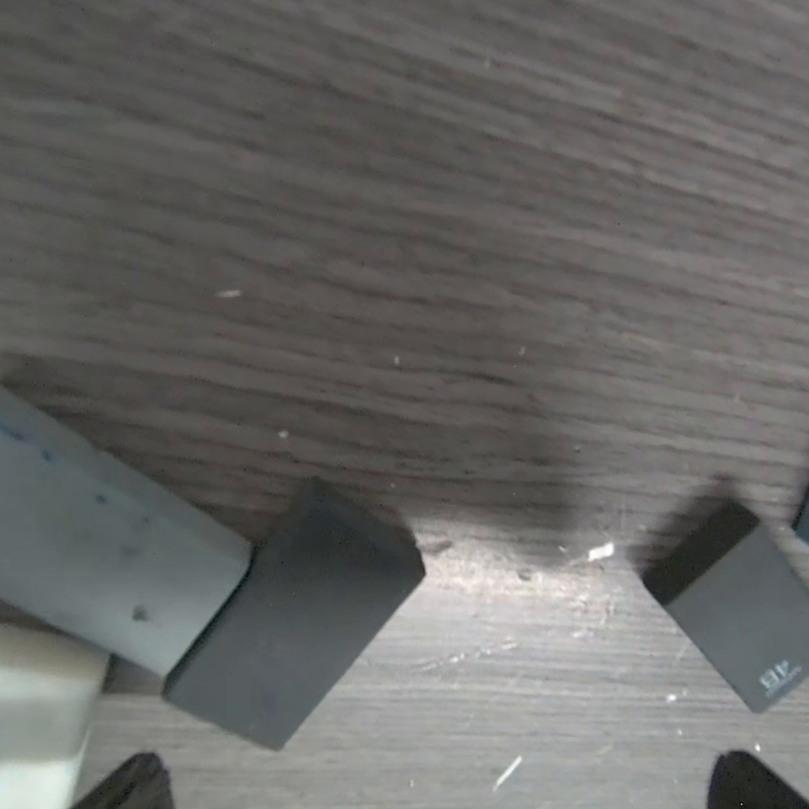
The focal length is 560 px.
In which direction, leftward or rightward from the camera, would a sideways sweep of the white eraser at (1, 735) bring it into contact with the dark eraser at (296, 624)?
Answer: rightward
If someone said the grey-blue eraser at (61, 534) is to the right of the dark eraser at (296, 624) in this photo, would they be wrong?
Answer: yes
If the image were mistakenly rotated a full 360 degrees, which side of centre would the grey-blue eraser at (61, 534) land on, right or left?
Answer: left
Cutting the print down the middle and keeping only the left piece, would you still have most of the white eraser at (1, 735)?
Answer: yes
